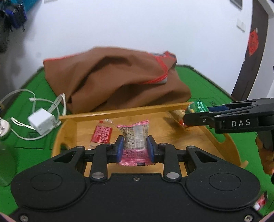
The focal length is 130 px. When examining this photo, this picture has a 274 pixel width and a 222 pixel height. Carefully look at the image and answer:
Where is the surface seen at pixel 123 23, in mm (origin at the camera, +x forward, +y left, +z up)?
(594, 74, 469)

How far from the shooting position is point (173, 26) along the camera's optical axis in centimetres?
66.1

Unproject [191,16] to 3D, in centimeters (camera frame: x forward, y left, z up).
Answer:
(63.1, -36.6, 60.7)

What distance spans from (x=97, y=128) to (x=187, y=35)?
81.5 centimetres

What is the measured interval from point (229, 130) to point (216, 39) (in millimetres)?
1022

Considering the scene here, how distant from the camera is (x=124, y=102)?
31.5 cm

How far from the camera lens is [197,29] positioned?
69.0cm

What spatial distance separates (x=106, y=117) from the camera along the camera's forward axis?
0.962ft

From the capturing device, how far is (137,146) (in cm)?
14.0

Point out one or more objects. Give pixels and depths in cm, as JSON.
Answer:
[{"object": "pink-wrapped snack", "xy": [135, 136], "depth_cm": 14.8}, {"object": "bamboo tray", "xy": [123, 111], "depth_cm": 30.3}]

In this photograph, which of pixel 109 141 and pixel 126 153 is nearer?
pixel 126 153

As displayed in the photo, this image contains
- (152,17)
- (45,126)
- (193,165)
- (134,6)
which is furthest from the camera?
(152,17)

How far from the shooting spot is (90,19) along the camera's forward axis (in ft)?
1.746

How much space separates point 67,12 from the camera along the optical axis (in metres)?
0.465

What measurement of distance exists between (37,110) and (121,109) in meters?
0.263

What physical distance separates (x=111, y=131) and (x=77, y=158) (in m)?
0.191

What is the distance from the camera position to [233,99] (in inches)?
19.56

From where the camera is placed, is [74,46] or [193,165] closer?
[193,165]
